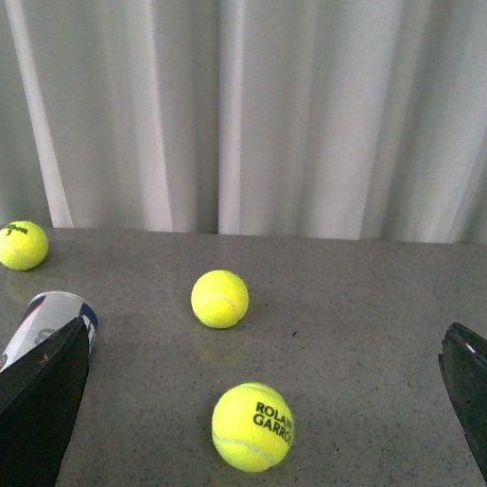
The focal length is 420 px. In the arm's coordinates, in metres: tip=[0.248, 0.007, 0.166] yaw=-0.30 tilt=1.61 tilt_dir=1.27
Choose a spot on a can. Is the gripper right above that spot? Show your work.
Can: pixel (51, 309)
Where the gripper would land: below the image
Error right in the image ~ -0.182 m
Error up in the image ~ 0.256 m
Image right, in the arm's axes = (cos(yaw), sin(yaw)) = (cos(-0.30), sin(-0.30)) = (0.955, -0.296)
Image up, in the arm's axes = (-sin(yaw), cos(yaw)) = (0.296, 0.955)
Move = error right * image right + error up * image up = -0.182 * (0.955, -0.296) + 0.256 * (0.296, 0.955) = (-0.098, 0.298) m
Target = tip + move = (0.248, 0.007) + (-0.098, 0.298) = (0.150, 0.305) m
Distance to move = sqrt((-0.098)**2 + 0.298**2) = 0.314 m
Lined up (within 0.02 m)? 0.314 >= 0.02, so no
